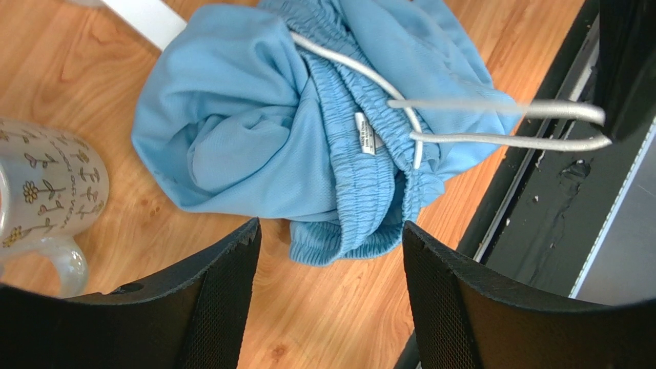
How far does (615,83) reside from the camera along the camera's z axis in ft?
0.545

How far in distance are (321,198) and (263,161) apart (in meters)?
0.051

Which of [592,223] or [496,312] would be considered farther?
[592,223]

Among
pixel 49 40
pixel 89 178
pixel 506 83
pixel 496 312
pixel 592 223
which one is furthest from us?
pixel 592 223

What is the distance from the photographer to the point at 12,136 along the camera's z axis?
0.551 feet

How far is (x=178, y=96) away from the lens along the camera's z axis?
214mm

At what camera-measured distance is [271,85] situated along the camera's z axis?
0.225 metres

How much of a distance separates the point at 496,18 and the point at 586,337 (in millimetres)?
376

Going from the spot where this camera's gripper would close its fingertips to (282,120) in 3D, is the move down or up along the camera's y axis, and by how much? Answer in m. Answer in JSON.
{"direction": "up", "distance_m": 0.066}

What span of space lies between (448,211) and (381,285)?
0.332 feet

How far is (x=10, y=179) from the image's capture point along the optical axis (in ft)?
0.497

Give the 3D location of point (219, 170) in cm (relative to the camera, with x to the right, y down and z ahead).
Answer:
(-7.4, -1.1, 21.7)

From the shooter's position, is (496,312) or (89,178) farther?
(89,178)

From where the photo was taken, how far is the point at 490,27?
1.109 feet

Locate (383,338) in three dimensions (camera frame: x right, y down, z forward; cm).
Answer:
(5.1, 15.0, 32.9)

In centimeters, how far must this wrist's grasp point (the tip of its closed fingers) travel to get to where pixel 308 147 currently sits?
10.1

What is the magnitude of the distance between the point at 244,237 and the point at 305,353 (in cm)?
23.3

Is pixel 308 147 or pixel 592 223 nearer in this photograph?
pixel 308 147

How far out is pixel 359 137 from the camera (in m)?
0.249

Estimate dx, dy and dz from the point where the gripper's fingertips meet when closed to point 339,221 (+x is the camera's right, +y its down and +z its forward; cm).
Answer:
(0.6, 0.8, 11.4)

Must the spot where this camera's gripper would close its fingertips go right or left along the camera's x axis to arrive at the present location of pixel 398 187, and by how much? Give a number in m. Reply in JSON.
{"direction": "right", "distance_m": 0.053}

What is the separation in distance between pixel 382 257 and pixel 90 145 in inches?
10.49

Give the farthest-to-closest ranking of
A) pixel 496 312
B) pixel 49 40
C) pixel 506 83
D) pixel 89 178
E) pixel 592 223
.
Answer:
1. pixel 592 223
2. pixel 506 83
3. pixel 49 40
4. pixel 89 178
5. pixel 496 312

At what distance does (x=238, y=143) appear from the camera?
0.213 m

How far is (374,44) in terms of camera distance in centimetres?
25.5

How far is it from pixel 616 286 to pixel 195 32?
1.685 ft

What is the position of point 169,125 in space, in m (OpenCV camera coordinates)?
(-0.112, -0.042, 0.227)
